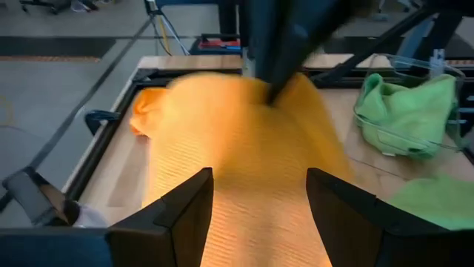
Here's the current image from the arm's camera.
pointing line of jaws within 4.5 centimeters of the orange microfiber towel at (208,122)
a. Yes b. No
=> a. Yes
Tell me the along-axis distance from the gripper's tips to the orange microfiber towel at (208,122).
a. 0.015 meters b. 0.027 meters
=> b. 0.027 meters
